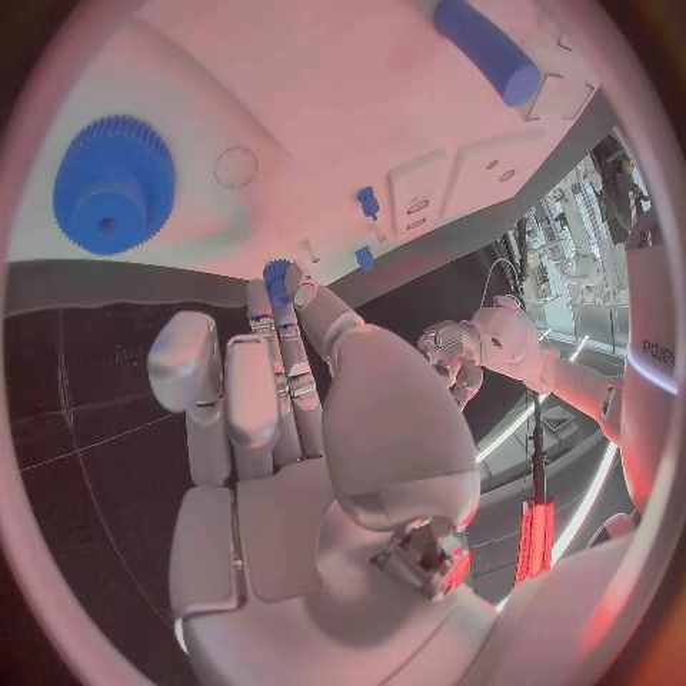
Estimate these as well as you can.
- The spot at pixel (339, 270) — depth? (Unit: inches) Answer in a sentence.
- The distance between the lens and the spot at pixel (339, 270) is 11.6 in.
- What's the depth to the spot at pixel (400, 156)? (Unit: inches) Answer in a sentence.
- From the viewpoint of this photo, the spot at pixel (400, 156) is 4.3 in away.
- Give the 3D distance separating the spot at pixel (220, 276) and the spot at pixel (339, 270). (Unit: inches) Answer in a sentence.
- As the crow flies, the spot at pixel (220, 276) to the spot at pixel (339, 270) is 7.1 in.
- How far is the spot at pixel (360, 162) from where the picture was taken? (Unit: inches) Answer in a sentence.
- The camera is separated from the spot at pixel (360, 162) by 4.2 in.
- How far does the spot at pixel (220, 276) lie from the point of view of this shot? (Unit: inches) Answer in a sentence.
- Measured from the camera, the spot at pixel (220, 276) is 6.4 in away.
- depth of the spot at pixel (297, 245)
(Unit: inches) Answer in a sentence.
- From where the picture was taken, the spot at pixel (297, 245) is about 6.9 in away.
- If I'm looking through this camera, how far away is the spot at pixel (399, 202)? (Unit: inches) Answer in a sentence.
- Along the camera's viewing axis, the spot at pixel (399, 202) is 6.0 in out.
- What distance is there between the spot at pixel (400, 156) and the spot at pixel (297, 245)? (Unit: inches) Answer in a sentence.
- The distance from the spot at pixel (400, 156) to the spot at pixel (297, 245) is 4.4 in.
